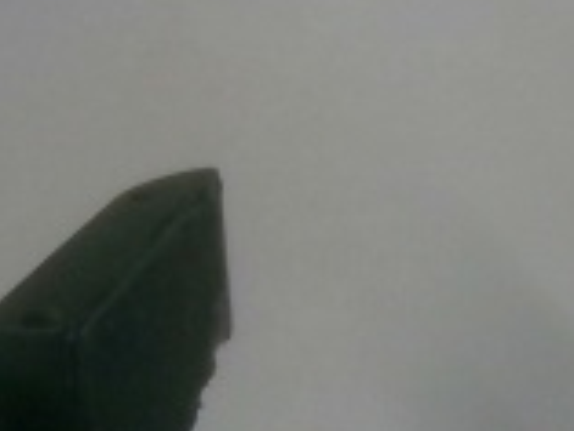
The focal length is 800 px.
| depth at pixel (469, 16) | 25cm |
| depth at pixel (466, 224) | 21cm |
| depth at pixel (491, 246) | 20cm |
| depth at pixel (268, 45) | 26cm |
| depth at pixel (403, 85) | 24cm |
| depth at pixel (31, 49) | 28cm |
